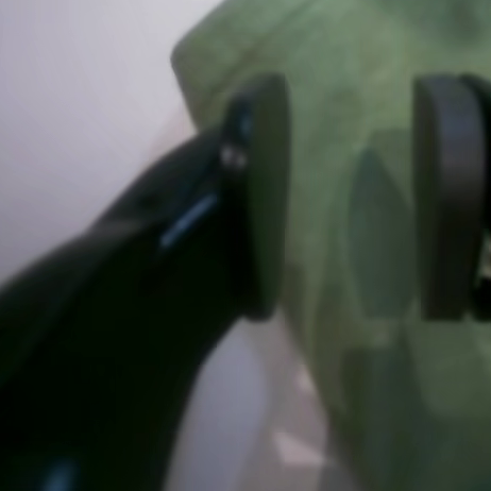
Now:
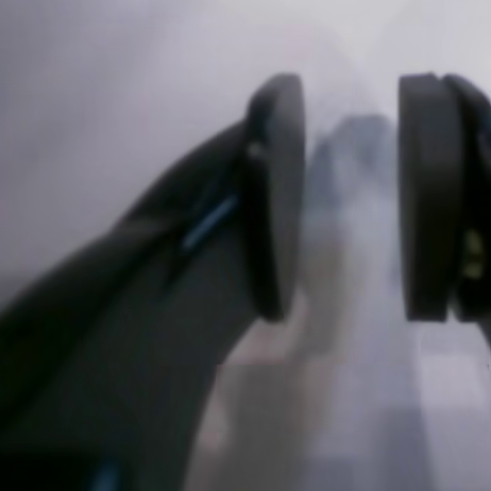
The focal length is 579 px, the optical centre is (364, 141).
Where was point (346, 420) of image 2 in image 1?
out of view
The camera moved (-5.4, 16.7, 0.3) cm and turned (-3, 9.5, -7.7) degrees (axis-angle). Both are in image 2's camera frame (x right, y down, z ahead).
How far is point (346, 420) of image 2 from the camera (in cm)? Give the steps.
Match in image 1: out of view, so can't triangulate
Depth ≈ 12.4 cm
